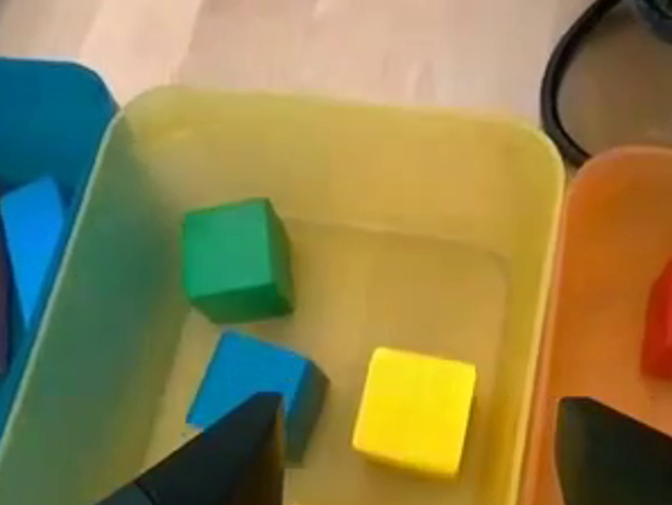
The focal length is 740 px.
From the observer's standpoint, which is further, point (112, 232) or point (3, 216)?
point (3, 216)

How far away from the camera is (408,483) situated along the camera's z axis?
223 millimetres

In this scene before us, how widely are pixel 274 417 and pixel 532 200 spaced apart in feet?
0.440

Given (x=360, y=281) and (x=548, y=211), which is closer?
(x=548, y=211)

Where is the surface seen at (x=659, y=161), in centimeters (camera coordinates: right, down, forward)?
(8.0, -2.2, 18.3)

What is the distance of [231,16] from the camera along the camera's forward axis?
30.8 cm

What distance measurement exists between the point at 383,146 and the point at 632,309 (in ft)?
0.313

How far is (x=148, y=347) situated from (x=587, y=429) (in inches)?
6.84

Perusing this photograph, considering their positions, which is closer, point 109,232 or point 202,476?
point 202,476

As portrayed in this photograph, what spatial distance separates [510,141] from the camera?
0.645 ft

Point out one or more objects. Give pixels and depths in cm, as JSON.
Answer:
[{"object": "yellow bin", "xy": [523, 207], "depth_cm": 21.7}, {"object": "orange bin", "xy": [602, 297], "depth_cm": 23.4}]

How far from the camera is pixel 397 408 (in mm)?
199

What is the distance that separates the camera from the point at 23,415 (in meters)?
0.185

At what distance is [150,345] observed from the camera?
0.783 feet

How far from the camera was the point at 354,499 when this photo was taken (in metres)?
0.223

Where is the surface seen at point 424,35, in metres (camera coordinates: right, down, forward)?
(0.034, -0.083, 0.288)

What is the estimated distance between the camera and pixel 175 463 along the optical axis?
0.080m

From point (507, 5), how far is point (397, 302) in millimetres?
127
